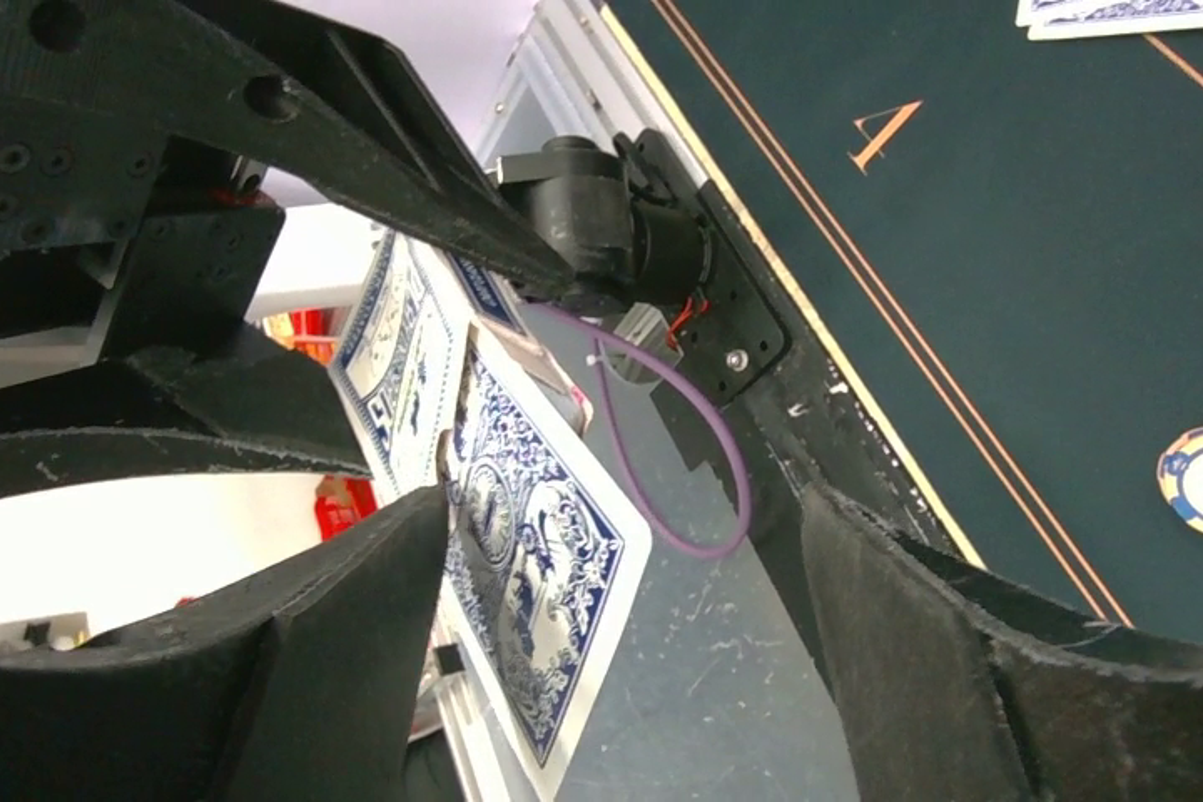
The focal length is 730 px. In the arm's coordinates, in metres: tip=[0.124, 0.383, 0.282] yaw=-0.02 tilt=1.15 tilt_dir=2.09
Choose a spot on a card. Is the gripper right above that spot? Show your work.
Card: pixel (548, 547)
Going straight down, the gripper lands at: (618, 539)
Offset right in the picture ≈ 0.012 m, ignoring height (the point only appears left of the landing spot because of the viewpoint)
Offset up in the picture ≈ 0.001 m
Picture right, in the arm's axes = (cos(yaw), sin(yaw)) = (cos(-0.02), sin(-0.02)) = (1.000, -0.020)
Picture up, in the arm's axes = (-sin(yaw), cos(yaw)) = (0.020, 1.000)
Move = offset right × picture right + offset up × picture up = 0.012 × (1.000, -0.020) + 0.001 × (0.020, 1.000) = (0.012, 0.001) m
Target = tip + move = (0.124, 0.383) + (0.012, 0.001) = (0.136, 0.384) m
Distance to move = √(0.012² + 0.001²) = 0.012 m
Lined up (within 0.02 m)? 0.012 < 0.02, so yes
